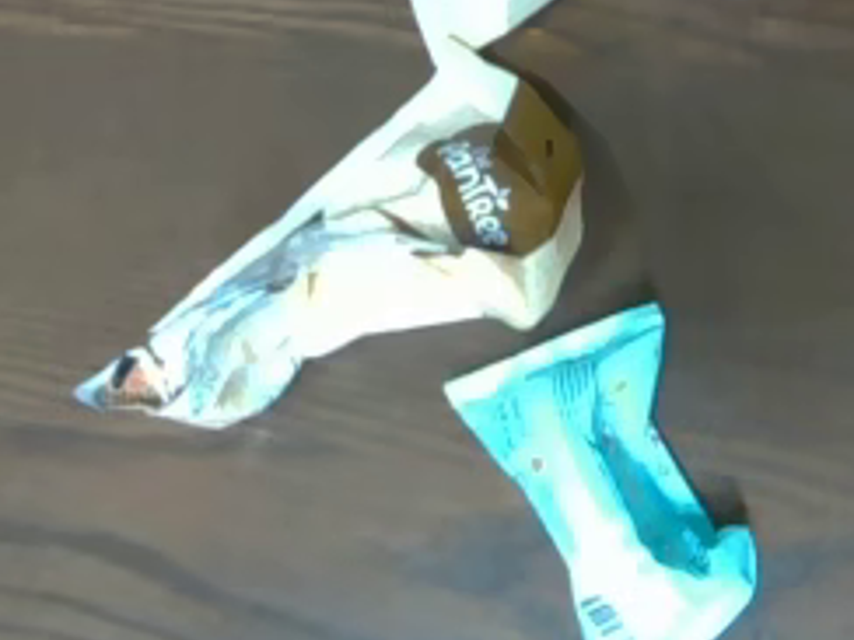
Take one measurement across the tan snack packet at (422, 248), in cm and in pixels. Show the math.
Actual size ~ 17.4 cm
Edges: (235, 422), (559, 123)
Size in the image = sqrt((559 - 235)**2 + (422 - 123)**2) = 441 px
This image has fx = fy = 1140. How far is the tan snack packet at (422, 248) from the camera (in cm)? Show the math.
Depth = focal length * actual size / size in the image = 1140 * 17.4 / 441 = 45.0 cm
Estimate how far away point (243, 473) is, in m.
0.464
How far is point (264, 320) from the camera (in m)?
0.431
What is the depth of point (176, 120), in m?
0.536
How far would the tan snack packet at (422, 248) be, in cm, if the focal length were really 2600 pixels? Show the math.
Depth = focal length * actual size / size in the image = 2600 * 17.4 / 441 = 102.6 cm
